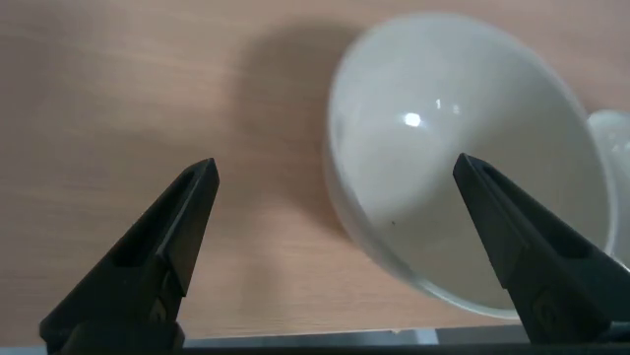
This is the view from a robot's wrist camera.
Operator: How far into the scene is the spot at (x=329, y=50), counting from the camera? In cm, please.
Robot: 20.2 cm
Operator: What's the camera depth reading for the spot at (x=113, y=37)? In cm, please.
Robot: 15.8 cm
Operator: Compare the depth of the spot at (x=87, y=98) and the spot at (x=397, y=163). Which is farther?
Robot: the spot at (x=397, y=163)
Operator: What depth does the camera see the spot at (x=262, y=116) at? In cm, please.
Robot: 16.9 cm
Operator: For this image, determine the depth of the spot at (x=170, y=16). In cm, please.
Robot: 17.4 cm
